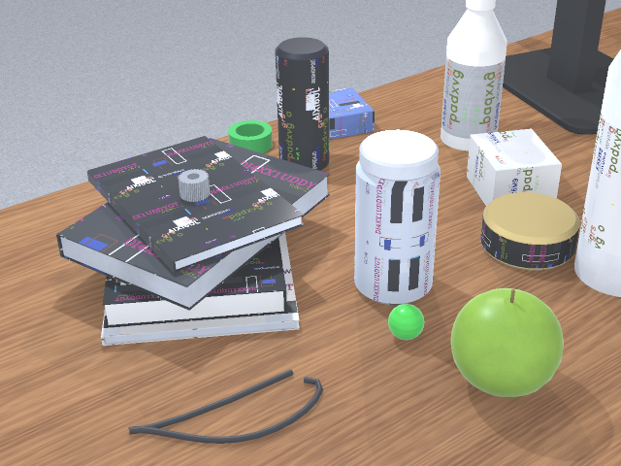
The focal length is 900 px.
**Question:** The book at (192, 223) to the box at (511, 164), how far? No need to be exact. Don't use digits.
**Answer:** three hundred fifteen millimetres

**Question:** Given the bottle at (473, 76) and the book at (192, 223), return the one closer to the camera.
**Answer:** the book

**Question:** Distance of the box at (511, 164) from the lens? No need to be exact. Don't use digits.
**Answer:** eight hundred fifty-nine millimetres

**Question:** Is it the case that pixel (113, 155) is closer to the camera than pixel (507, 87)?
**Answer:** no

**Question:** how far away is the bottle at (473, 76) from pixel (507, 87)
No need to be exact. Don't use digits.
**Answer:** one hundred eighty-nine millimetres

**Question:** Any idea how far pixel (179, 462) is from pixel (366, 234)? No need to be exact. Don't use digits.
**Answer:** two hundred thirty-three millimetres

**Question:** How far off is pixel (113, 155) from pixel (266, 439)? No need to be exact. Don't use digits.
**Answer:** one thousand eight hundred seventy-six millimetres

